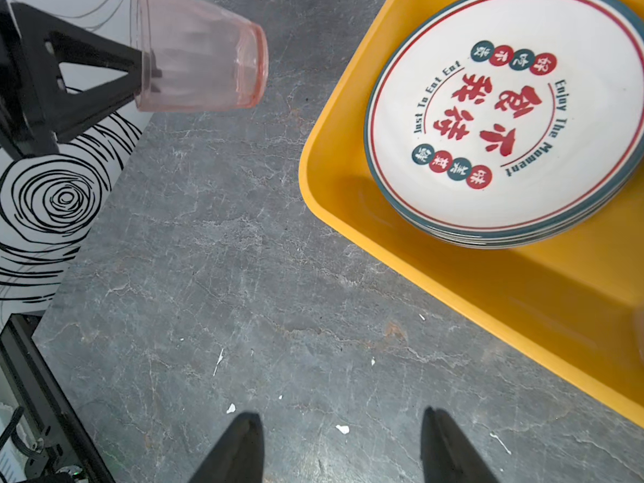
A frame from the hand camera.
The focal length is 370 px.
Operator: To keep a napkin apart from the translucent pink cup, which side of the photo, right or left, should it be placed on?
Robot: Right
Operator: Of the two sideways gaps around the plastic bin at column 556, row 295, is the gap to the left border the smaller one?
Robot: No
